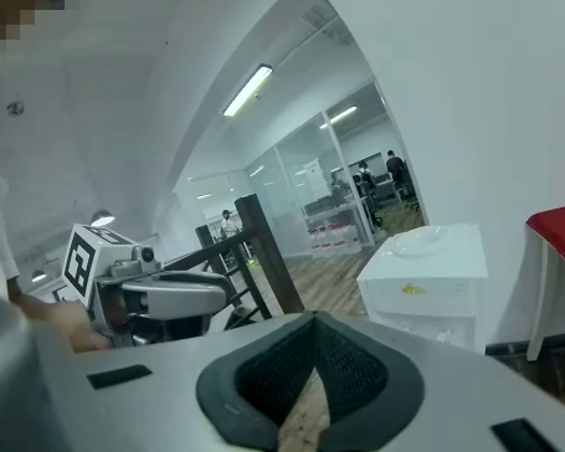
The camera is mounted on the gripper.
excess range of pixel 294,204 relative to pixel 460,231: 3.30 m
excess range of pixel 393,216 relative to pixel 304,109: 0.99 m
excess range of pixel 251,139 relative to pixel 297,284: 1.12 m
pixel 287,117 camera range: 3.06 m
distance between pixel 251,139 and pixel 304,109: 1.42 m
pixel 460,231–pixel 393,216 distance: 4.00 m
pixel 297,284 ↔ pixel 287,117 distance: 2.82 m
